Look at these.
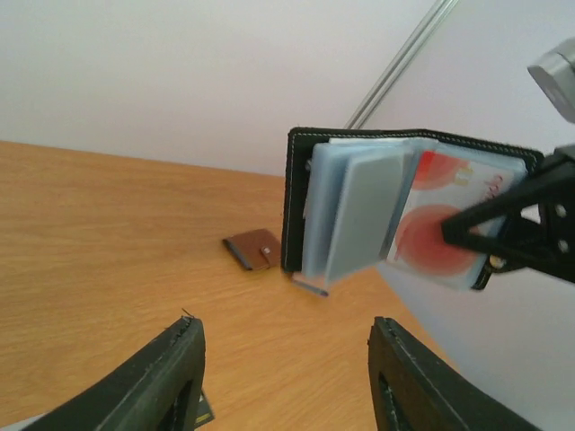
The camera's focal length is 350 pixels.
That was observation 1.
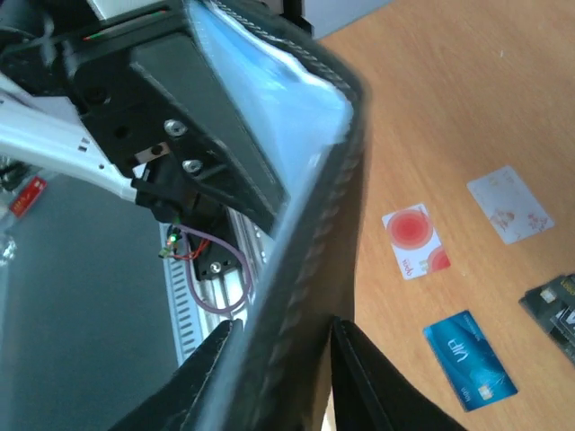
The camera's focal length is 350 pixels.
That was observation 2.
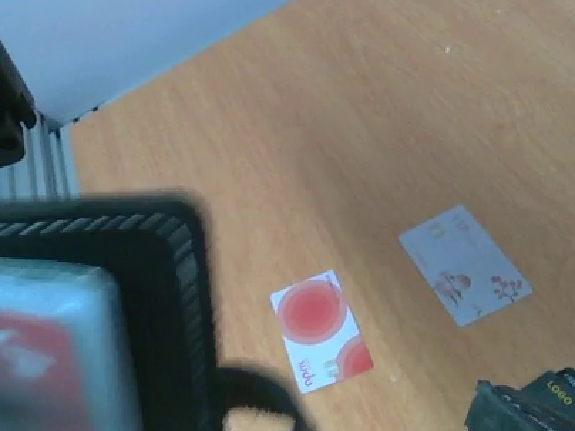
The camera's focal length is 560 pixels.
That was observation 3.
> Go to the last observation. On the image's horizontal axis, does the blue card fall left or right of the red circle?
right
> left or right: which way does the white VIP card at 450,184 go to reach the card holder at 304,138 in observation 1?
left
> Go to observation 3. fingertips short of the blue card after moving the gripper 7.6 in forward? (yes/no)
yes
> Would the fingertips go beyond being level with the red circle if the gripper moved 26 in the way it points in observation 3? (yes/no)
yes
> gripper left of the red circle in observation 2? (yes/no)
yes
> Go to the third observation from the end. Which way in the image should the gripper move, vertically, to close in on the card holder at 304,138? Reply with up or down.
up
